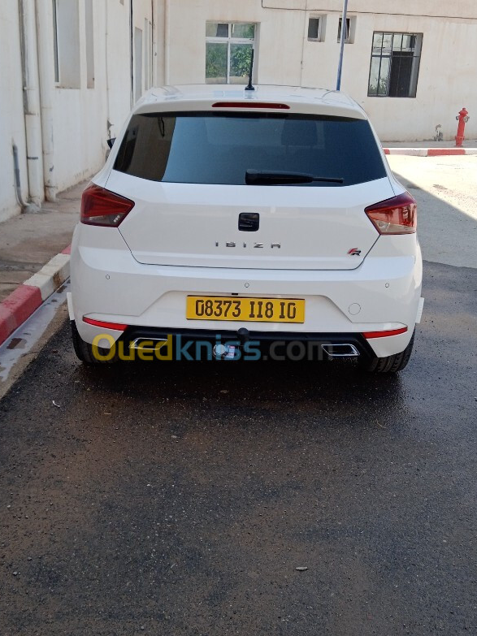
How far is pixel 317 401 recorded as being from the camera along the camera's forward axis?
4350 mm

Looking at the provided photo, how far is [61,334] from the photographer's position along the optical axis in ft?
17.5

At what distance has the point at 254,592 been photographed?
2615 millimetres

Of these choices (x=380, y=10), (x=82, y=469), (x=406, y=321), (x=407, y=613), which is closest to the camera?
(x=407, y=613)

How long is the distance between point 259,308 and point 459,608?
5.79 ft

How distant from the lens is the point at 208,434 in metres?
3.85

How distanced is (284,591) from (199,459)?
3.48 ft

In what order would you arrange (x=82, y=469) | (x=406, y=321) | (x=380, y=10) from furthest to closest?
(x=380, y=10) → (x=406, y=321) → (x=82, y=469)

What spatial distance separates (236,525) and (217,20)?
80.0 feet

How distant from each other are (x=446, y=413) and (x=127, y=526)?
2092 millimetres

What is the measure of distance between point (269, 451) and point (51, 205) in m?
7.25

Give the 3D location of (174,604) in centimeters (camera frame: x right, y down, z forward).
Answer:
(-22, 99, 252)

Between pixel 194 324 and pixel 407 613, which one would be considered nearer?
pixel 407 613

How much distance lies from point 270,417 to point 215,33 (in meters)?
23.5

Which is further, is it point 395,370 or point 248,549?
point 395,370

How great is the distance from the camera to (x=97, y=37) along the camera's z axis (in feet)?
44.4

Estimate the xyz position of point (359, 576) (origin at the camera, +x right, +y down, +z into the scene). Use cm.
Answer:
(45, 96, 274)

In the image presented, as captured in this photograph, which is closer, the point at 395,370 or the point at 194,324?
the point at 194,324

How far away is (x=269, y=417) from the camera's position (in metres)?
4.11

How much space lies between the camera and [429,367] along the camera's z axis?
16.3 ft

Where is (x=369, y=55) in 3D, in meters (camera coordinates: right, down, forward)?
(4.37, -8.79, 25.46)

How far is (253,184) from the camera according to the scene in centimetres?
384

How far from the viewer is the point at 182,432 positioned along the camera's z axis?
3.87 meters
